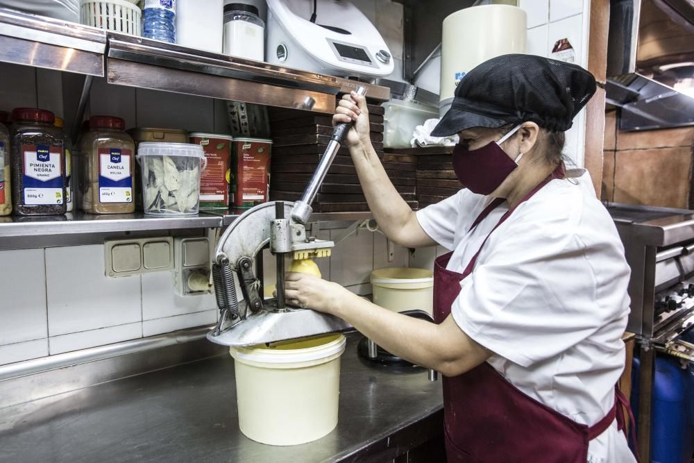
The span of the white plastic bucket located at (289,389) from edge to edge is 21.9 centimetres.
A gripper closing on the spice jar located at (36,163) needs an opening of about 9.5 centimetres.
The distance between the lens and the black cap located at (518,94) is 110.7 centimetres.
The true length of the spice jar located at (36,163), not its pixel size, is 19.4 centimetres.
